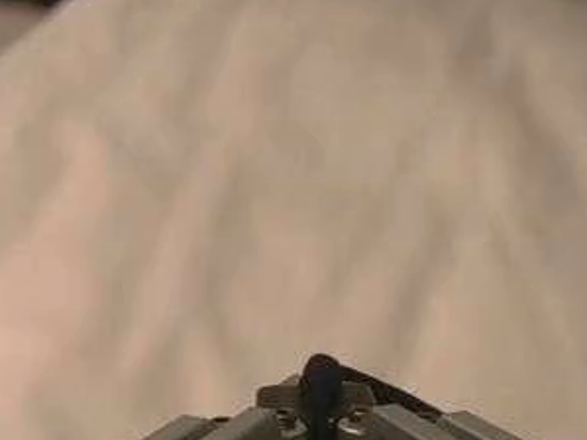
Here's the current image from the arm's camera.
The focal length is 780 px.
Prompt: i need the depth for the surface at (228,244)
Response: 16.5 inches

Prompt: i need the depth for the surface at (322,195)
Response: 19.3 inches

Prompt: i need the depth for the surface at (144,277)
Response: 14.8 inches

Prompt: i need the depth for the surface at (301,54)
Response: 28.6 inches

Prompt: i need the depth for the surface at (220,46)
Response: 28.4 inches

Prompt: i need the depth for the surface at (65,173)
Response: 18.2 inches

